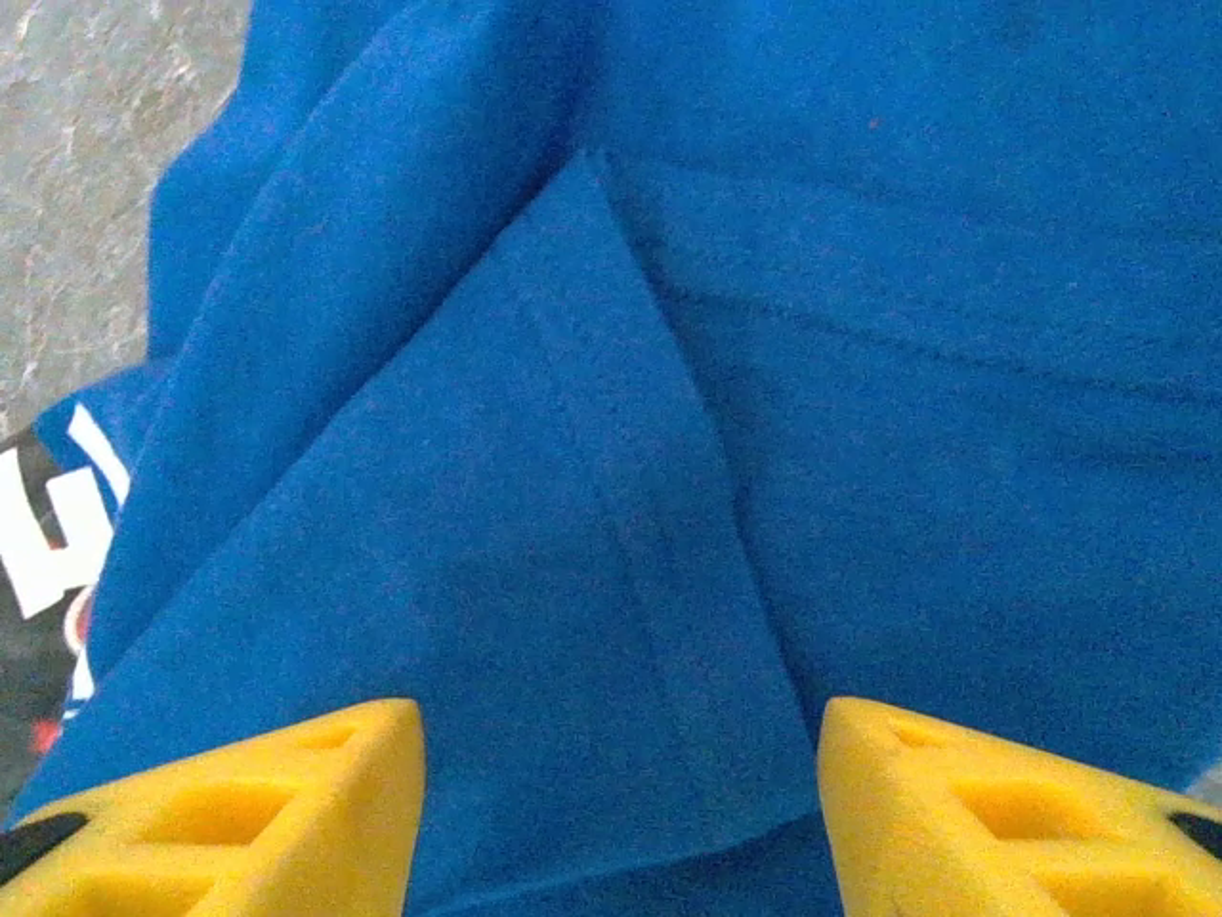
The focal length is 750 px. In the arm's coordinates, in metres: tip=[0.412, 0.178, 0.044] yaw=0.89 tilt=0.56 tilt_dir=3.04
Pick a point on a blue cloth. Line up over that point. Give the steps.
Blue cloth: pixel (646, 377)
Spot straight below the gripper: (653, 698)
Error right in the picture: about -0.002 m
Error up in the picture: about 0.046 m
Picture right, in the arm's axes = (cos(yaw), sin(yaw)) = (cos(0.89), sin(0.89)) = (0.629, 0.777)
Picture up, in the arm's axes = (-sin(yaw), cos(yaw)) = (-0.777, 0.629)
Move = error right * picture right + error up * picture up = -0.002 * (0.629, 0.777) + 0.046 * (-0.777, 0.629) = (-0.037, 0.027) m
Goal = tip + move = (0.412, 0.178) + (-0.037, 0.027) = (0.375, 0.205) m
Length of the move = sqrt((-0.037)^2 + 0.027^2) = 0.046 m
Lined up before moving (within 0.02 m)? 0.046 >= 0.02, so no
